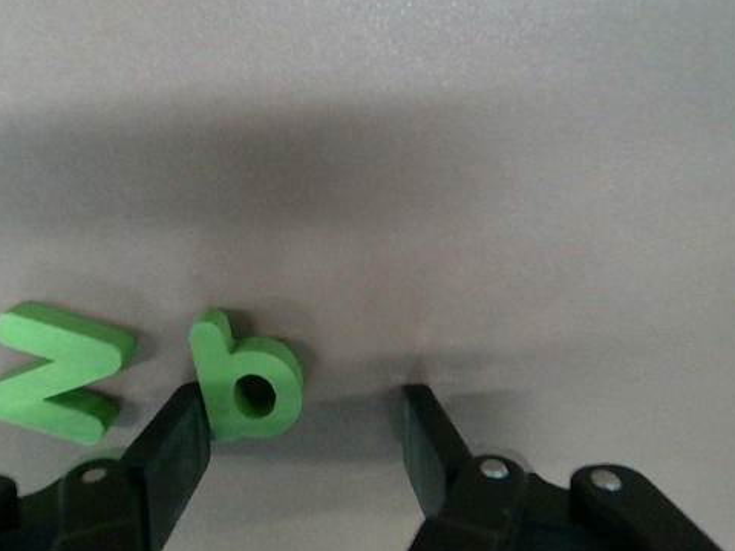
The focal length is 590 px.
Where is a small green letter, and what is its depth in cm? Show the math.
Pixel: (250, 380)
Opposite edges: (199, 382), (296, 359)
Size in the image = sqrt((296 - 199)^2 + (382 - 359)^2) = 100 px
Real size: about 2.4 cm
Distance from the camera = focal length * real size / size in the image = 590 * 2.4 / 100 = 14.2 cm
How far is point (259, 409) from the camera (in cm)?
14.8
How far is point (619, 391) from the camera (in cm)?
14.8
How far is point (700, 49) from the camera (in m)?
0.128
